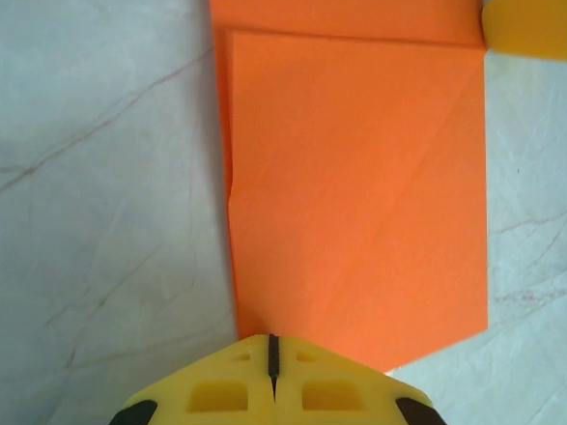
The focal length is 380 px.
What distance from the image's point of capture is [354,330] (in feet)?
0.355

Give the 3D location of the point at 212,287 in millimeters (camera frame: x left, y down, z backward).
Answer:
(16, 17, -88)

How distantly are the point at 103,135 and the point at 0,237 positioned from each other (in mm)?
27

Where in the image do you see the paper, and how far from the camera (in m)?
(354, 195), 0.104 m

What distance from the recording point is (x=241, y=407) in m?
0.072

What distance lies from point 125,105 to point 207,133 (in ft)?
0.058

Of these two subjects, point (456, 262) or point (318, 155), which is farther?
point (456, 262)

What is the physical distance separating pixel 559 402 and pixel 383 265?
0.405 feet

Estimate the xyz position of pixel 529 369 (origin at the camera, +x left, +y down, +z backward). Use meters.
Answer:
(-0.098, 0.063, -0.153)

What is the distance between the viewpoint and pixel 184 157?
0.082 m

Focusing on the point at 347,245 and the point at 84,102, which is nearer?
the point at 84,102

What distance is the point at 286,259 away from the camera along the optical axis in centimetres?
9.6

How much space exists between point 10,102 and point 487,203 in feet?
0.450

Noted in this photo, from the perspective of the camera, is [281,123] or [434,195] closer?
[281,123]

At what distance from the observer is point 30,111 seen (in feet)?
0.224

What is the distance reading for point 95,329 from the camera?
76 mm

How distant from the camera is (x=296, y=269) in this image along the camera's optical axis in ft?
0.319

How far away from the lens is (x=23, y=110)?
2.67 inches
